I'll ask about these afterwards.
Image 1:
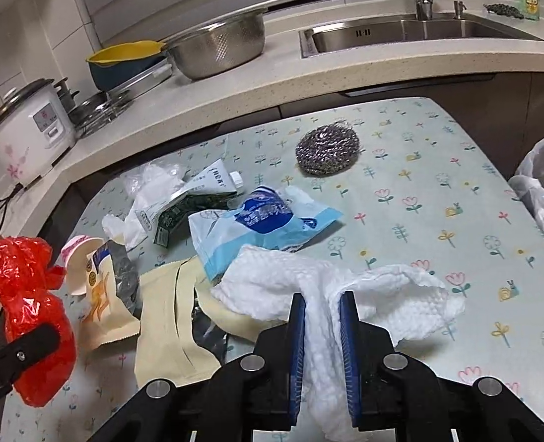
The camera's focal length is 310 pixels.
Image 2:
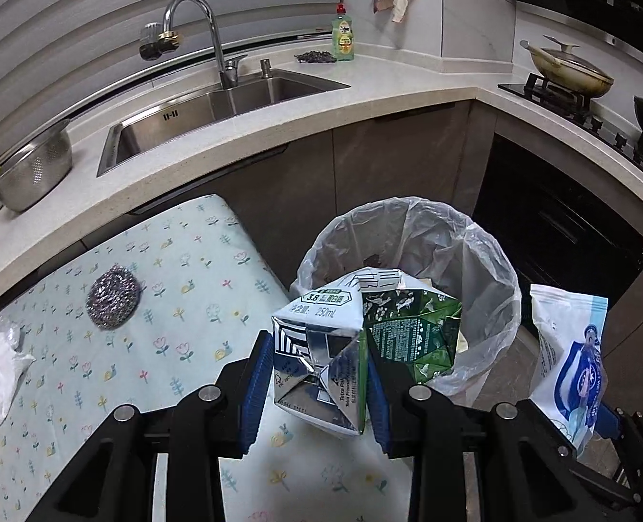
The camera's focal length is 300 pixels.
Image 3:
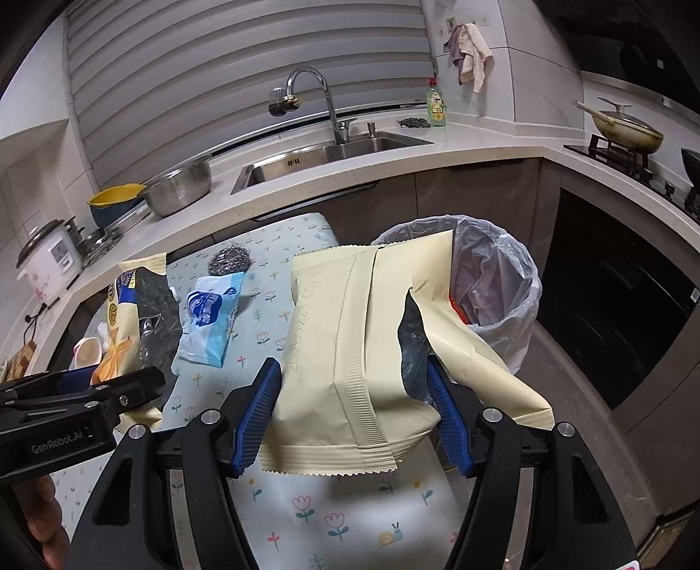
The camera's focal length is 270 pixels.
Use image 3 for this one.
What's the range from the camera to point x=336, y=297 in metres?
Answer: 0.125m.
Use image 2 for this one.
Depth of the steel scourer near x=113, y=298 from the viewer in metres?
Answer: 0.268m.
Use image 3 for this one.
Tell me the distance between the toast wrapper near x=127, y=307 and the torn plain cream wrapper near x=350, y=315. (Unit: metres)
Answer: 0.129m.
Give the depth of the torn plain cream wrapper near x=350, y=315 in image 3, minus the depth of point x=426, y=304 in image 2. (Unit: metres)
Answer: -0.041m.
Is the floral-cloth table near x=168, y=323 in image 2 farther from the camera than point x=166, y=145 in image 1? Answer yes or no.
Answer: No.
